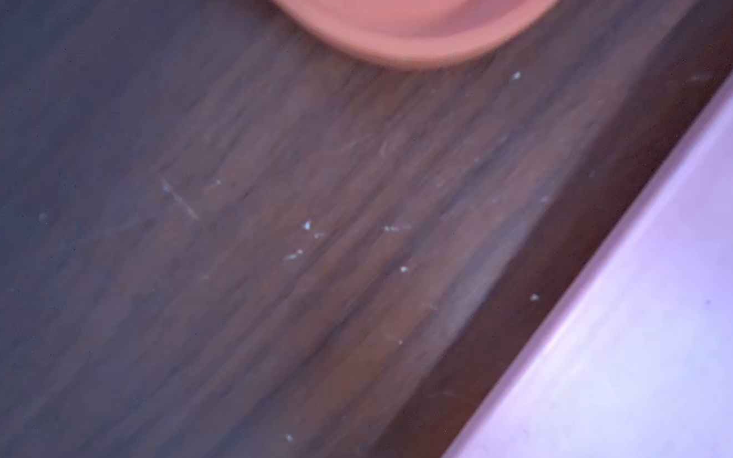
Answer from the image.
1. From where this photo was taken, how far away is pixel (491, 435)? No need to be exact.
8 centimetres
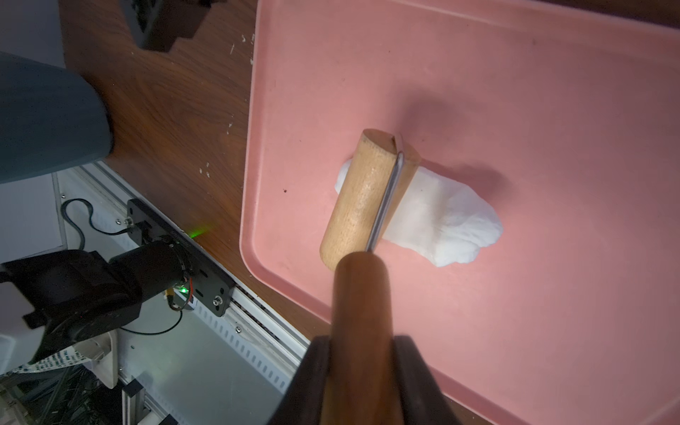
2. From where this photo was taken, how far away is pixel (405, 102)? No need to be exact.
17 centimetres
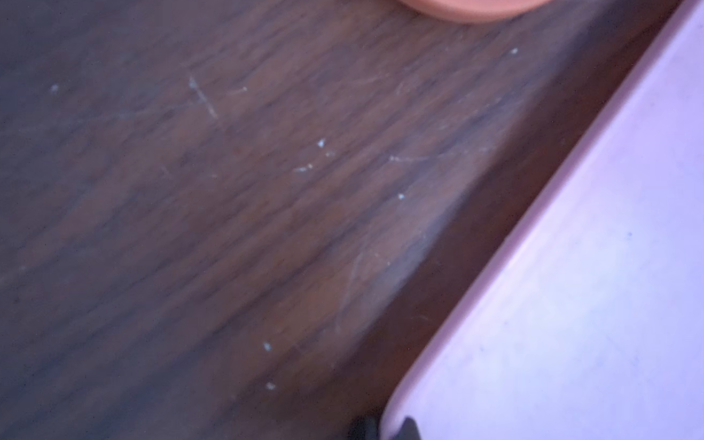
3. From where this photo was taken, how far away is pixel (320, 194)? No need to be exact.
8 centimetres
